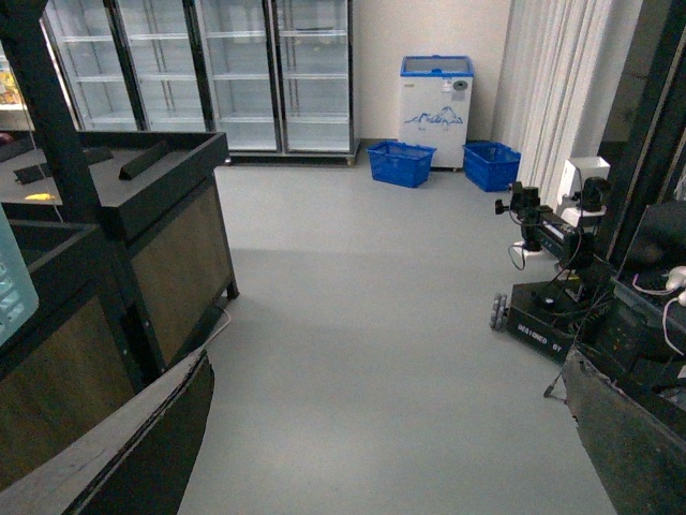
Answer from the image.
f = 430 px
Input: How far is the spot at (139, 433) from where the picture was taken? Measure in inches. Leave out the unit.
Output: 2.8
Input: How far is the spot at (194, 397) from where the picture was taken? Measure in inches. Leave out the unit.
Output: 3.5
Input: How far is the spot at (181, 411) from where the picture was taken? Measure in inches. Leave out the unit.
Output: 3.3
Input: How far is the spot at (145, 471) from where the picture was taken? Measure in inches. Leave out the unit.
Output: 2.9
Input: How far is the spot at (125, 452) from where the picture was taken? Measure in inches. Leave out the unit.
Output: 2.7
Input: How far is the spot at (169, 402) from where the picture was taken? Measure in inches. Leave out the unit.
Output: 3.1
